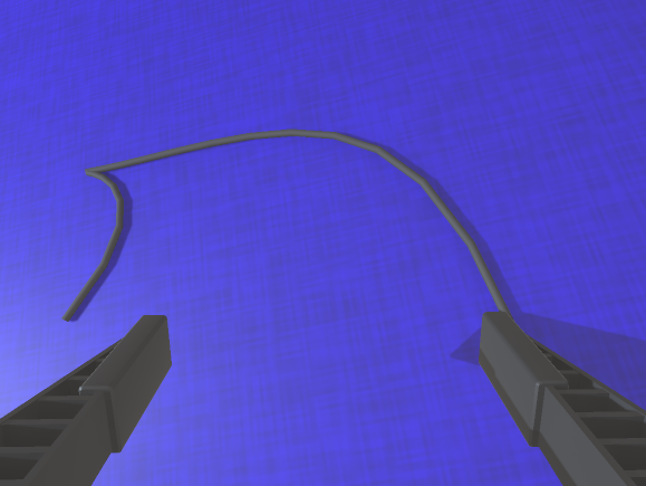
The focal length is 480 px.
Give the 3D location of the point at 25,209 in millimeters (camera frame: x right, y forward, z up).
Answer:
(-150, 245, 17)

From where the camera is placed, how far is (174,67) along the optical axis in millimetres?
253

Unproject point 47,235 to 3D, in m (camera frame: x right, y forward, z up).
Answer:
(-0.134, 0.236, 0.004)

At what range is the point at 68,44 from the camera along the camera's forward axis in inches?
10.99

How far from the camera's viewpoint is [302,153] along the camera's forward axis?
21.7 cm

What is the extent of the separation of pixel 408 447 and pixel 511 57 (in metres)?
0.17

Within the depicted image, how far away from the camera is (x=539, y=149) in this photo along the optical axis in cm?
19.1

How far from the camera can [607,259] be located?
0.17m

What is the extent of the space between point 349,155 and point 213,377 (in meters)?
0.11

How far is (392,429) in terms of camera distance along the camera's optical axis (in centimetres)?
17.0

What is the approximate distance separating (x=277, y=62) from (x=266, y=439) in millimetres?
173

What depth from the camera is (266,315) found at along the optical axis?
0.20 m

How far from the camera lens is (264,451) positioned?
0.18m

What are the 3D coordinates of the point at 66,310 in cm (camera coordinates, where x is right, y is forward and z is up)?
(-11.6, 21.9, -3.0)

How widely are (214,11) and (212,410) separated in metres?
0.20

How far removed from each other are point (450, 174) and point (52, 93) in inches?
8.73

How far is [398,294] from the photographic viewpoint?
0.18 metres

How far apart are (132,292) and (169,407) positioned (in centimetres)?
5.4
